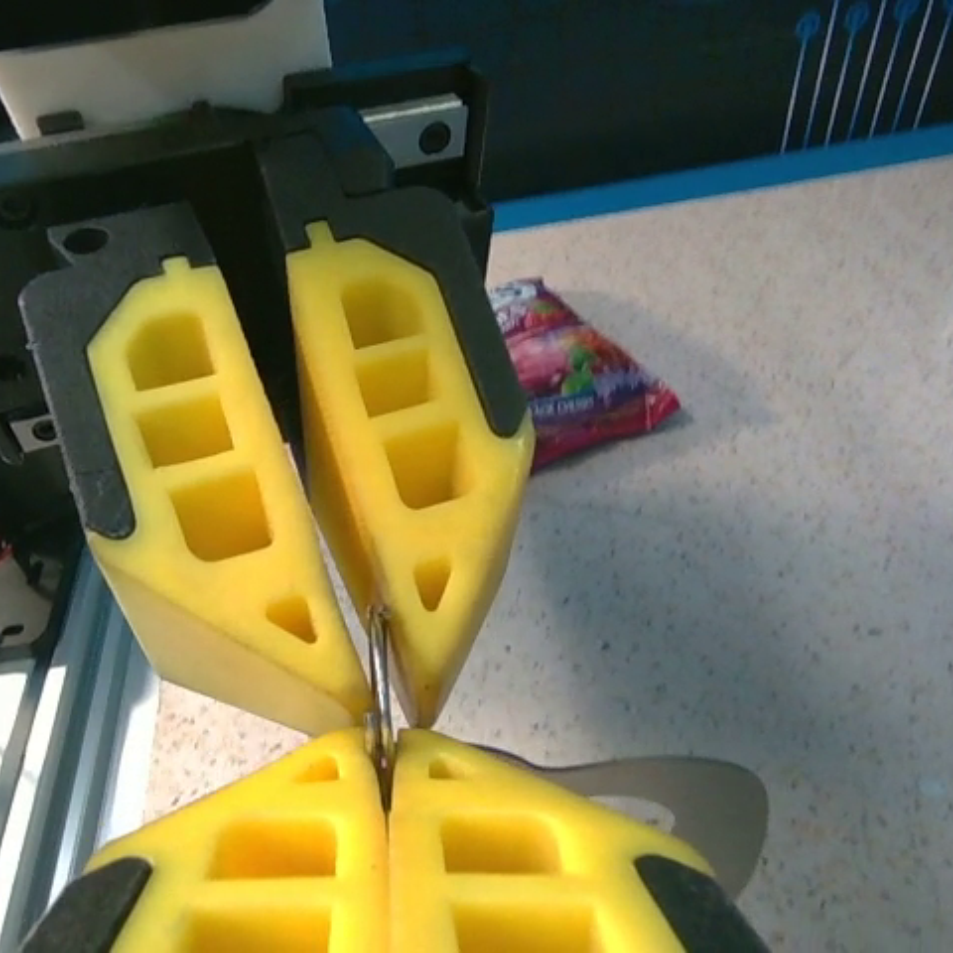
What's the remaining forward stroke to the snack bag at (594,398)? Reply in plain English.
Estimated 31.0 centimeters.
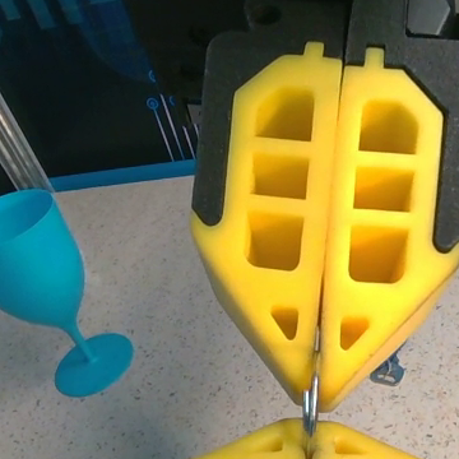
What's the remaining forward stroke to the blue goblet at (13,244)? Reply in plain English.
Estimated 23.3 centimeters.
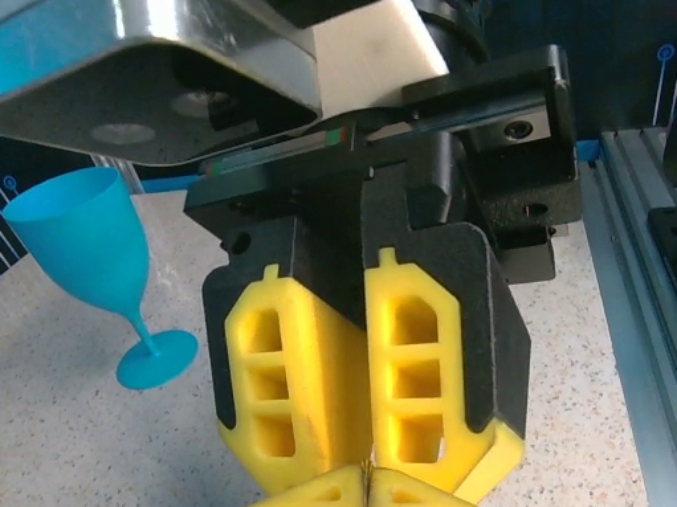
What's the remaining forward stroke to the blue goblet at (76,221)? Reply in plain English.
Estimated 25.6 centimeters.
